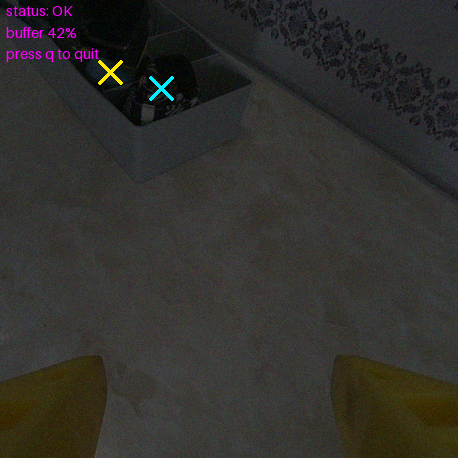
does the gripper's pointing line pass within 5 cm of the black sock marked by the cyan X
No

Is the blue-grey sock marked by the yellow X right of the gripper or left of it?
Left

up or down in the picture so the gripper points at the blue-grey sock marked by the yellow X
Up

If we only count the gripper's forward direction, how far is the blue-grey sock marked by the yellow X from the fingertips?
32.6 cm

